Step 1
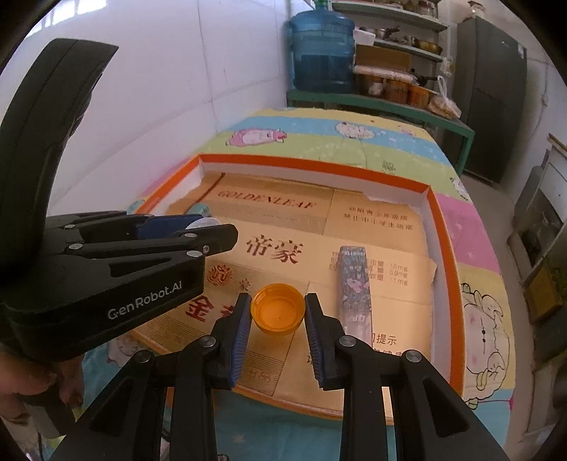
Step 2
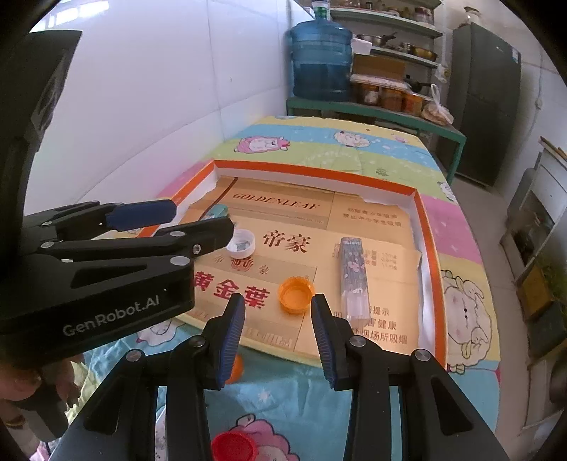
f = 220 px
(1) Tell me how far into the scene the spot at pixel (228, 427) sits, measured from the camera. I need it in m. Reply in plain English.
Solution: It's roughly 0.110 m from the lens.
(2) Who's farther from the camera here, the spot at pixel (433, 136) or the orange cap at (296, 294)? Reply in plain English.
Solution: I'd go with the spot at pixel (433, 136).
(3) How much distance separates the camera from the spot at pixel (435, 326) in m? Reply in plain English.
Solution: 0.134 m.
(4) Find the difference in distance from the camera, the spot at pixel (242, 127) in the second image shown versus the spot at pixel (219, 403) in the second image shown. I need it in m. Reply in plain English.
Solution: About 0.417 m.
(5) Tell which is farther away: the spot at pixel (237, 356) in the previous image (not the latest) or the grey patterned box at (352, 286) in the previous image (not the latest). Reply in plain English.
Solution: The grey patterned box at (352, 286) in the previous image (not the latest) is the more distant one.
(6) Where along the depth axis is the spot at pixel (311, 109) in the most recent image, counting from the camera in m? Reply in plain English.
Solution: Approximately 0.852 m.
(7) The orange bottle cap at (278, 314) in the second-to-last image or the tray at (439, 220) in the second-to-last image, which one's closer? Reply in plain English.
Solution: The orange bottle cap is the nearer one.
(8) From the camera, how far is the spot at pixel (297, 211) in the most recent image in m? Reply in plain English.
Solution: The camera is 0.262 m from the spot at pixel (297, 211) in the most recent image.
